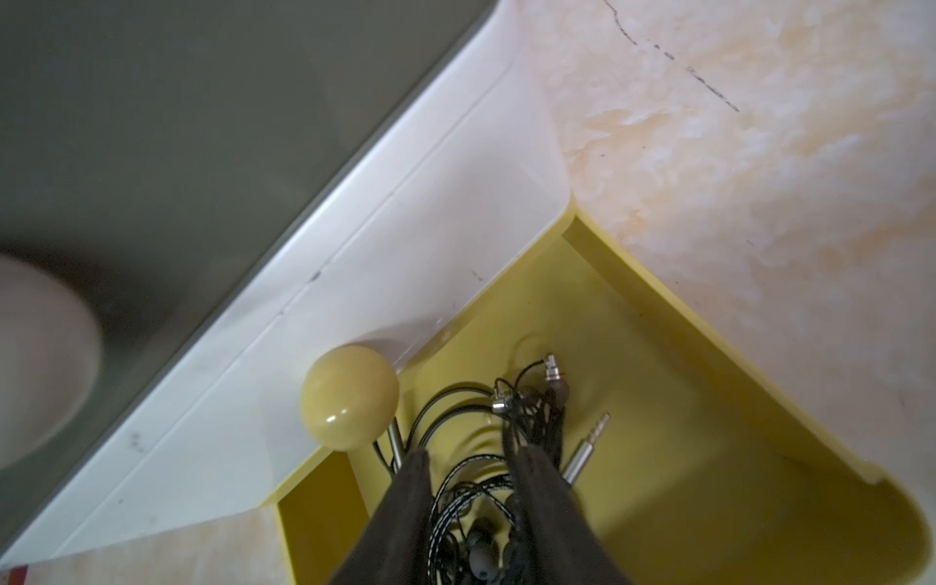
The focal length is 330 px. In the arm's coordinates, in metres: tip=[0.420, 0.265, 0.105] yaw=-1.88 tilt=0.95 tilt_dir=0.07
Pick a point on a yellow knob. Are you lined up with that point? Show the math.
Yellow knob: pixel (349, 399)
Spot straight below the gripper: (551, 458)
Gap right in the picture ≈ -0.027 m
Gap up in the picture ≈ 0.018 m
Picture right, in the arm's axes = (cos(yaw), sin(yaw)) = (cos(-1.88), sin(-1.88)) = (-0.304, -0.953)
Picture up, in the arm's axes = (-sin(yaw), cos(yaw)) = (0.953, -0.304)
Move = gap right · picture right + gap up · picture up = -0.027 · (-0.304, -0.953) + 0.018 · (0.953, -0.304) = (0.025, 0.020) m
Goal = tip + move = (0.420, 0.265) + (0.025, 0.020) = (0.445, 0.285) m
Distance to move = √(0.025² + 0.020²) = 0.032 m
Lined up (within 0.02 m)? 0.032 ≥ 0.02, so no
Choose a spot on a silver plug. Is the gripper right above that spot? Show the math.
Silver plug: pixel (586, 447)
Spot straight below the gripper: (551, 458)
Gap right in the picture ≈ 0.018 m
Gap up in the picture ≈ 0.005 m
Picture right, in the arm's axes = (cos(yaw), sin(yaw)) = (cos(-1.88), sin(-1.88)) = (-0.304, -0.953)
Picture up, in the arm's axes = (-sin(yaw), cos(yaw)) = (0.953, -0.304)
Move = gap right · picture right + gap up · picture up = 0.018 · (-0.304, -0.953) + 0.005 · (0.953, -0.304) = (-0.001, -0.019) m
Goal = tip + move = (0.420, 0.265) + (-0.001, -0.019) = (0.419, 0.246) m
Distance to move = √((-0.001)² + (-0.019)²) = 0.019 m
Lined up (within 0.02 m)? 0.019 < 0.02, so yes
